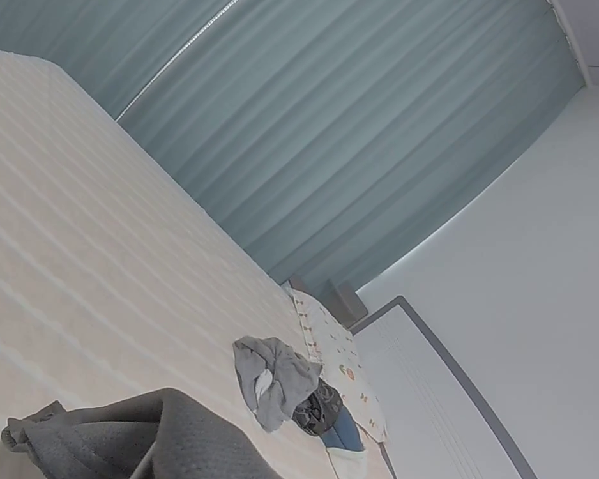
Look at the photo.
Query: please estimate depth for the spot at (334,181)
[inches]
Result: Maybe 72.4 in.
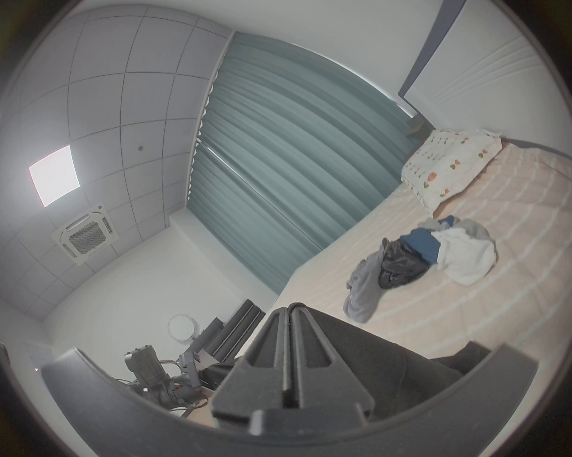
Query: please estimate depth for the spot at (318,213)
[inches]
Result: Maybe 69.4 in.
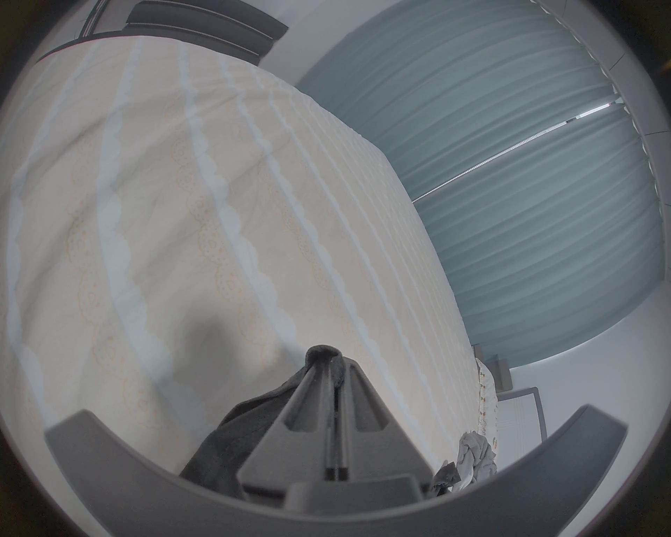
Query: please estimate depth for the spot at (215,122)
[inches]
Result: Maybe 5.0 in.
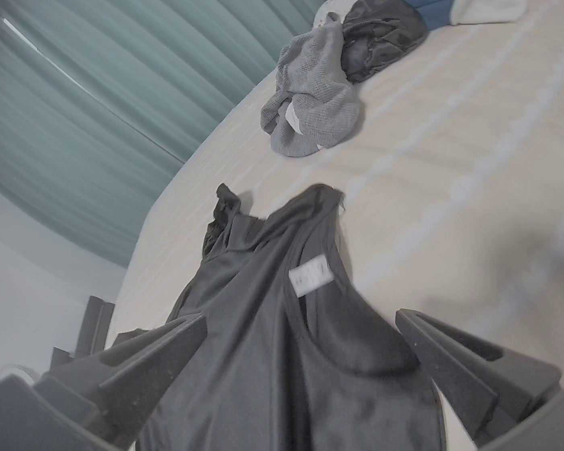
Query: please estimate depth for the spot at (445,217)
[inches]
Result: Maybe 4.7 in.
